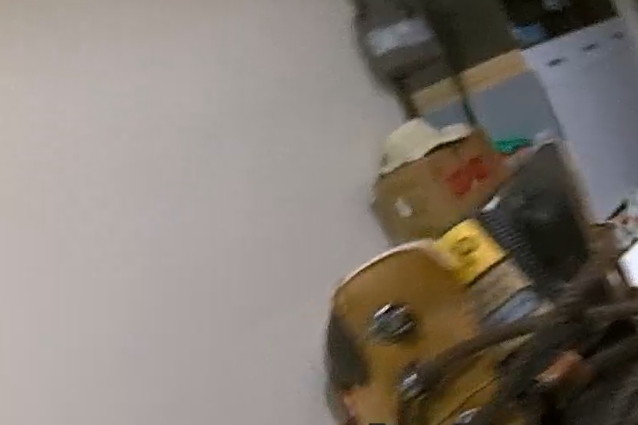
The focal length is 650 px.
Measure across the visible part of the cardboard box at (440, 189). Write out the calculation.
Actual size ≈ 51.7 cm
Edge pixels: (379, 221), (502, 157)
Size in pixels = √((502 - 379)² + (221 - 157)²) = 139 px
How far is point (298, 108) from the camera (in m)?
2.243
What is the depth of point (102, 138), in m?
1.770
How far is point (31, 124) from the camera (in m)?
1.624
